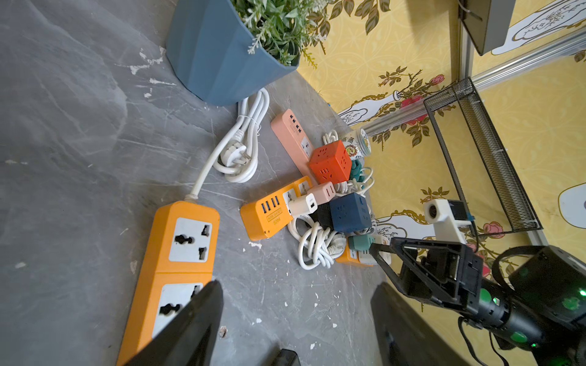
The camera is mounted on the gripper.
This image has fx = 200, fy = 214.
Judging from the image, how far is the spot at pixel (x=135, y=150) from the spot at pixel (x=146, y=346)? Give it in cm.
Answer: 18.8
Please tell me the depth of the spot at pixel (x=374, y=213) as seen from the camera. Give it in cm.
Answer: 83.6
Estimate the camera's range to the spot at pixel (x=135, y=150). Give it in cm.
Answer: 19.7
